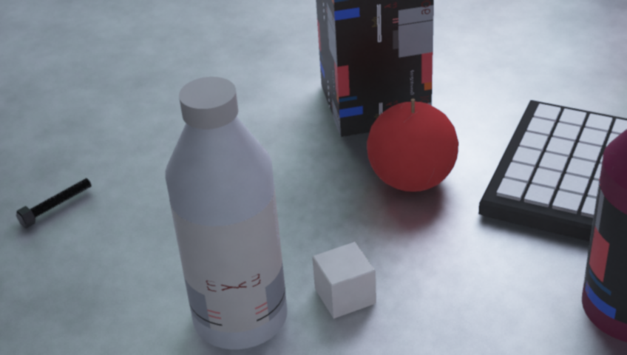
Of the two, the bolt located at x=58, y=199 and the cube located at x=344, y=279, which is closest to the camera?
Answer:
the cube
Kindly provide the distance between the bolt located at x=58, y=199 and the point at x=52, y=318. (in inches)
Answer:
Just about 4.3 inches.
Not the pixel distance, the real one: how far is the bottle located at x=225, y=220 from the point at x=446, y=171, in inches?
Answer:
About 8.0 inches apart.
